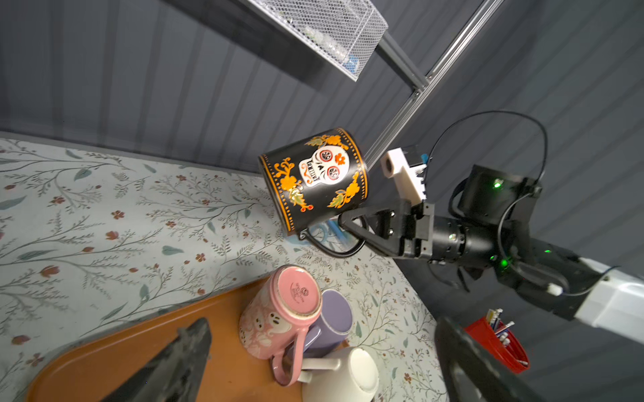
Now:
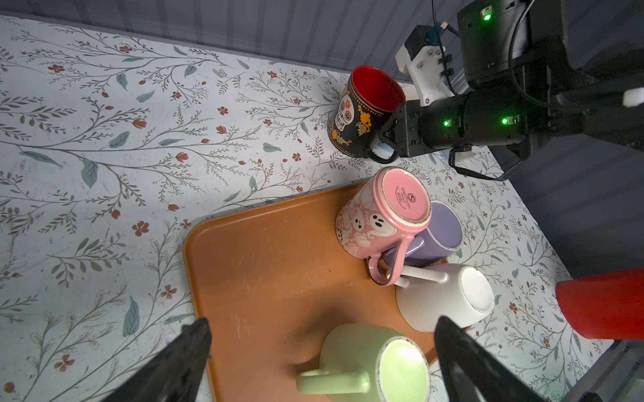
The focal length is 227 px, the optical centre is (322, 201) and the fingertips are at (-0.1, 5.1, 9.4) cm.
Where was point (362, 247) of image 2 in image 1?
[264, 347]
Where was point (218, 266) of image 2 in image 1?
out of view
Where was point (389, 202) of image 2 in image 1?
[284, 299]
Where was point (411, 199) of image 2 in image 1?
[305, 292]
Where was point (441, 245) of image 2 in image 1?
[334, 331]
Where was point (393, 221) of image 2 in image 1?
[287, 317]
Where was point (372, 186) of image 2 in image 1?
[269, 285]
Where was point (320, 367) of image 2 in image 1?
out of view
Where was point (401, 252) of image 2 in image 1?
[299, 345]
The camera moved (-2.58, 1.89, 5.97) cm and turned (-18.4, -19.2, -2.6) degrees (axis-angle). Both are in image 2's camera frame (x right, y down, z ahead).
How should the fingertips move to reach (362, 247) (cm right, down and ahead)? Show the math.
In image 1: (264, 347)
Lens distortion: small
Corrected for the turn = (264, 347) rotated by (18.4, 19.2, 2.6) degrees = (340, 256)
Parallax in x = 340 - 362 = -22 px
Pixels from centre = 340 - 322 = 18 px
Depth = (focal length × move right - pixels from centre × move ahead) / parallax = (227 × (-2.58) - 18 × 5.97) / (-22) = (-585.66 - 107.46) / (-22) = -693.12 / (-22) = 31.5 cm
Right of the camera ≈ 5.6 cm
Down from the camera ≈ 6.1 cm
Offset = (right, down, depth) - fingertips = (5.6, 6.1, 31.5) - (-0.1, 5.1, 9.4) = (5.7, 1.0, 22.1) cm
Between the fingers? no
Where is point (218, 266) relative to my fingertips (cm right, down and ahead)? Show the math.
In image 1: out of view, so can't triangulate
Estimated depth ≈ 27.4 cm
Right of the camera ≈ -12.6 cm
Down from the camera ≈ 7.4 cm
Offset = (right, down, depth) - fingertips = (-12.6, 7.4, 27.4) - (-0.1, 5.1, 9.4) = (-12.5, 2.3, 18.0) cm
Between the fingers? no
